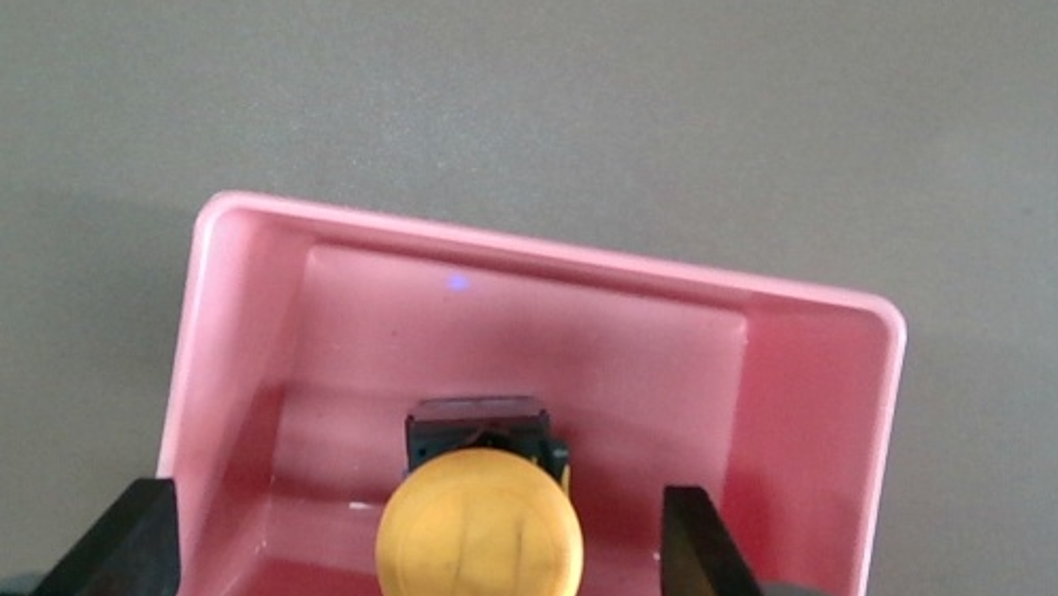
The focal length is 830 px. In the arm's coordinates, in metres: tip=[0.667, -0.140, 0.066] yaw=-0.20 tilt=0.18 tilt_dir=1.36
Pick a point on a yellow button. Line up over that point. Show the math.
Yellow button: pixel (480, 533)
Where the gripper would land: (427, 505)
Offset right in the picture ≈ 0.010 m
Offset up in the picture ≈ -0.001 m
Picture right, in the arm's axes = (cos(yaw), sin(yaw)) = (cos(-0.20), sin(-0.20)) = (0.980, -0.199)
Picture up, in the arm's axes = (-sin(yaw), cos(yaw)) = (0.199, 0.980)
Move = offset right · picture right + offset up · picture up = 0.010 · (0.980, -0.199) + (-0.001) · (0.199, 0.980) = (0.010, -0.003) m
New position = tip + move = (0.667, -0.140) + (0.010, -0.003) = (0.677, -0.143) m
Length of the move = √(0.010² + (-0.003)²) = 0.010 m
Already lined up (within 0.02 m)? 0.010 < 0.02, so yes
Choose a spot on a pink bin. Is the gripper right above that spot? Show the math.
Pink bin: pixel (739, 384)
Where the gripper would land: (427, 505)
Offset right in the picture ≈ 0.084 m
Offset up in the picture ≈ 0.011 m
Picture right, in the arm's axes = (cos(yaw), sin(yaw)) = (cos(-0.20), sin(-0.20)) = (0.980, -0.199)
Picture up, in the arm's axes = (-sin(yaw), cos(yaw)) = (0.199, 0.980)
Move = offset right · picture right + offset up · picture up = 0.084 · (0.980, -0.199) + 0.011 · (0.199, 0.980) = (0.085, -0.006) m
New position = tip + move = (0.667, -0.140) + (0.085, -0.006) = (0.752, -0.146) m
Length of the move = √(0.085² + (-0.006)²) = 0.085 m
Lined up (within 0.02 m)? 0.085 ≥ 0.02, so no
